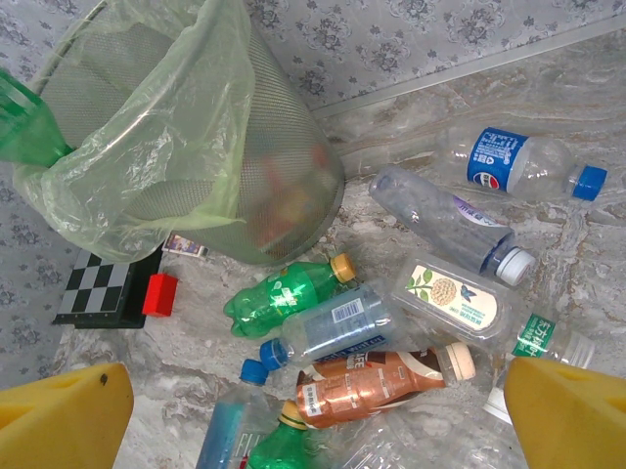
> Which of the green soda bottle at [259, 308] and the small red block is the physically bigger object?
The green soda bottle
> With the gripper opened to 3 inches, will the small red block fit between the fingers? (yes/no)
Yes
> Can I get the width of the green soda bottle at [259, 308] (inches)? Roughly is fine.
2 inches
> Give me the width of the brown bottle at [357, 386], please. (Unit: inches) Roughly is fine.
2 inches
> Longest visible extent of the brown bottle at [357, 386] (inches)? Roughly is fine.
6 inches
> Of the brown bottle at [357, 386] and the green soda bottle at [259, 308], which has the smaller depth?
The brown bottle
